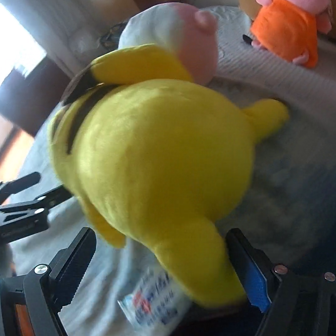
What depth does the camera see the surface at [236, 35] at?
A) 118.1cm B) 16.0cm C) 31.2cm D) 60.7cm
C)
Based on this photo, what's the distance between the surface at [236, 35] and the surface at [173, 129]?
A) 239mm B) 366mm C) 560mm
B)
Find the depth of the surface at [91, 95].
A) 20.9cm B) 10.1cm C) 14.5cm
C)
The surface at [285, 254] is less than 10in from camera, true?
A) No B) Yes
B)
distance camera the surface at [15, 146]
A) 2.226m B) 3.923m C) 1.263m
A)
